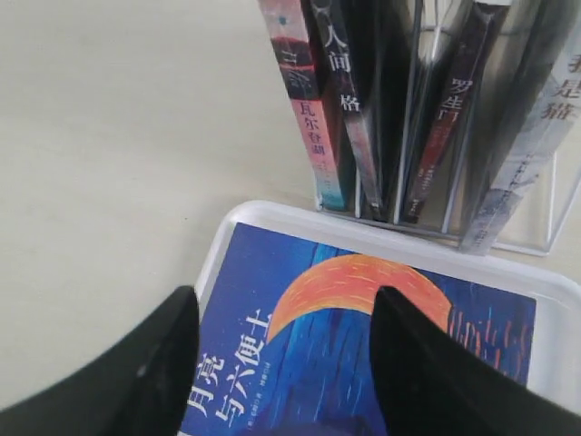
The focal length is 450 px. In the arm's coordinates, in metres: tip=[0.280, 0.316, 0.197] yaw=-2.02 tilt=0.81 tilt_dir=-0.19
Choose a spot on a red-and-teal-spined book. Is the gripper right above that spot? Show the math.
Red-and-teal-spined book: pixel (309, 109)
Spot straight below the gripper: (358, 364)
Gap right in the image ~ -0.007 m
Gap up in the image ~ 0.114 m
Image right, in the arm's axes = (cos(yaw), sin(yaw)) = (cos(-2.02), sin(-2.02)) = (-0.434, -0.901)
Image up, in the arm's axes = (-sin(yaw), cos(yaw)) = (0.901, -0.434)
Move = gap right * image right + gap up * image up = -0.007 * (-0.434, -0.901) + 0.114 * (0.901, -0.434) = (0.106, -0.043) m
Target = tip + move = (0.280, 0.316) + (0.106, -0.043) = (0.386, 0.273) m
Distance to move = sqrt(0.106**2 + (-0.043)**2) = 0.114 m
Lined up (within 0.02 m)? 0.114 >= 0.02, so no
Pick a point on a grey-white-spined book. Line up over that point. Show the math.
Grey-white-spined book: pixel (536, 127)
Spot straight below the gripper: (358, 364)
Gap right in the image ~ 0.088 m
Gap up in the image ~ 0.080 m
Image right, in the arm's axes = (cos(yaw), sin(yaw)) = (cos(-2.02), sin(-2.02)) = (-0.434, -0.901)
Image up, in the arm's axes = (-sin(yaw), cos(yaw)) = (0.901, -0.434)
Move = gap right * image right + gap up * image up = 0.088 * (-0.434, -0.901) + 0.080 * (0.901, -0.434) = (0.034, -0.114) m
Target = tip + move = (0.280, 0.316) + (0.034, -0.114) = (0.314, 0.202) m
Distance to move = sqrt(0.034**2 + (-0.114)**2) = 0.119 m
Lined up to begin with (within 0.02 m)? 0.119 >= 0.02, so no
